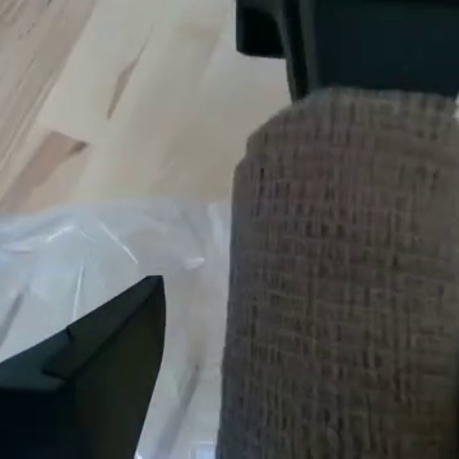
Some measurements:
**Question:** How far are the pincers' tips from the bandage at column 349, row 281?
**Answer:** Roughly 54mm.

